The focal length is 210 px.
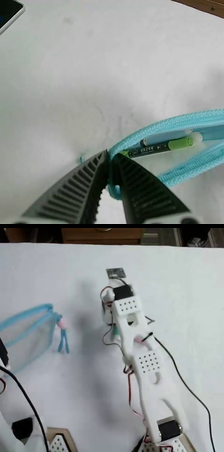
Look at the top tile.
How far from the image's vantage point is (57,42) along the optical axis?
42.1cm

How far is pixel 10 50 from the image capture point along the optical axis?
42.0 centimetres

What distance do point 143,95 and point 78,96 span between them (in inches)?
4.59

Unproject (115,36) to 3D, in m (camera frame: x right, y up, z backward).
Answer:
(0.007, 0.151, -0.422)

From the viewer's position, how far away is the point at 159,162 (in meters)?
0.326

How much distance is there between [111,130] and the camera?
350mm

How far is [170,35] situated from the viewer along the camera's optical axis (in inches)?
16.40

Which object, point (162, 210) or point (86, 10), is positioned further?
point (86, 10)

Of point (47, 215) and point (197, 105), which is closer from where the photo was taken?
point (47, 215)

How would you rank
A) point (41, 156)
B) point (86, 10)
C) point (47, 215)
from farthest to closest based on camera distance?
point (86, 10) > point (41, 156) > point (47, 215)

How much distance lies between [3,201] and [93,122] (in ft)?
0.583

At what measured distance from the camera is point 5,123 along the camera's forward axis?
362 mm

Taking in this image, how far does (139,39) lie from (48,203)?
385 millimetres

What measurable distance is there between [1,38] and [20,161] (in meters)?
0.255

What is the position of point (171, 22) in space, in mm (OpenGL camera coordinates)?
(122, 183, -428)

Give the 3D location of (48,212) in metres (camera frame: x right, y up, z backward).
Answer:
(-0.024, -0.038, -0.082)

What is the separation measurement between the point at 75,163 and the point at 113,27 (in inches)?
10.91

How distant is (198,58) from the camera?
393mm

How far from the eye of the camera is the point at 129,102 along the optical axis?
36.7 centimetres

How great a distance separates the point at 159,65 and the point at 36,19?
270 millimetres

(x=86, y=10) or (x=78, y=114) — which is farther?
(x=86, y=10)

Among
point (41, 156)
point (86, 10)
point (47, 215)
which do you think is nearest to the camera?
point (47, 215)

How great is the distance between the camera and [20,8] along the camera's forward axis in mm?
456
